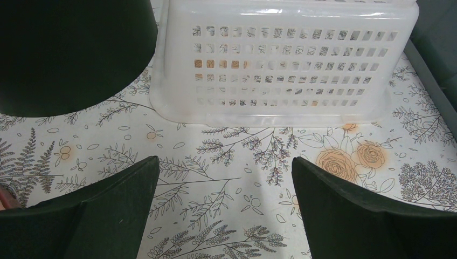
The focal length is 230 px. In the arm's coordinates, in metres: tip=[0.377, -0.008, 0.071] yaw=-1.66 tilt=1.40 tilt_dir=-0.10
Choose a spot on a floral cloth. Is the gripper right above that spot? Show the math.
Floral cloth: at (224, 213)
Going straight down, the gripper lands at: (223, 189)
Offset right in the picture ~ 0.002 m
Offset up in the picture ~ -0.021 m
Picture right, in the arm's axes = (cos(yaw), sin(yaw)) = (cos(-1.66), sin(-1.66)) = (-0.089, -0.996)
Picture up, in the arm's axes = (-sin(yaw), cos(yaw)) = (0.996, -0.089)
Move = offset right * picture right + offset up * picture up = 0.002 * (-0.089, -0.996) + (-0.021) * (0.996, -0.089) = (-0.021, 0.000) m
Goal = tip + move = (0.377, -0.008) + (-0.021, 0.000) = (0.356, -0.008) m
Distance to move = sqrt((-0.021)**2 + 0.000**2) = 0.021 m
Lined up (within 0.02 m)? 0.021 >= 0.02, so no
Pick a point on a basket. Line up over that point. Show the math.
Basket: at (265, 63)
Going straight down, the gripper lands at: (223, 189)
Offset right in the picture ~ 0.033 m
Offset up in the picture ~ 0.089 m
Picture right, in the arm's axes = (cos(yaw), sin(yaw)) = (cos(-1.66), sin(-1.66)) = (-0.089, -0.996)
Picture up, in the arm's axes = (-sin(yaw), cos(yaw)) = (0.996, -0.089)
Move = offset right * picture right + offset up * picture up = 0.033 * (-0.089, -0.996) + 0.089 * (0.996, -0.089) = (0.086, -0.041) m
Goal = tip + move = (0.377, -0.008) + (0.086, -0.041) = (0.463, -0.049) m
Distance to move = sqrt(0.086**2 + (-0.041)**2) = 0.095 m
Already lined up (within 0.02 m)? 0.095 >= 0.02, so no
